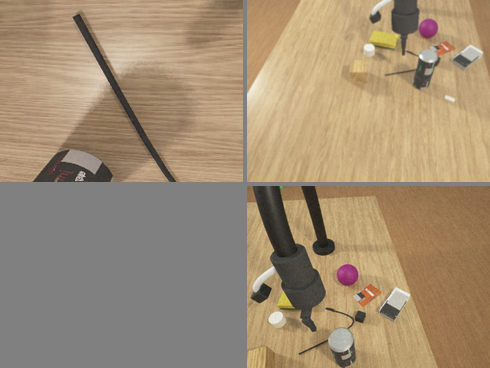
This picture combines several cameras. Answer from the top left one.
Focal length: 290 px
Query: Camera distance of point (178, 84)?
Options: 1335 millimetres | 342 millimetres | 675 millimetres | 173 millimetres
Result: 173 millimetres
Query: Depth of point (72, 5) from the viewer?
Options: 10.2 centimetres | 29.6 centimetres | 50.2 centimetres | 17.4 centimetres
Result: 17.4 centimetres
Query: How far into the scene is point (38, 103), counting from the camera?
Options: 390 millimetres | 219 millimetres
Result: 219 millimetres
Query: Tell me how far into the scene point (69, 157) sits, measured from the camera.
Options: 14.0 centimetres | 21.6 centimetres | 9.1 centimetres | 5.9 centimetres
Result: 21.6 centimetres
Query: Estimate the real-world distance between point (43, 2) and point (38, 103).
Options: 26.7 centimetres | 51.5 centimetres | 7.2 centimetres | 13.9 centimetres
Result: 7.2 centimetres
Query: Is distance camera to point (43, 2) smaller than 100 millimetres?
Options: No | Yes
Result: No
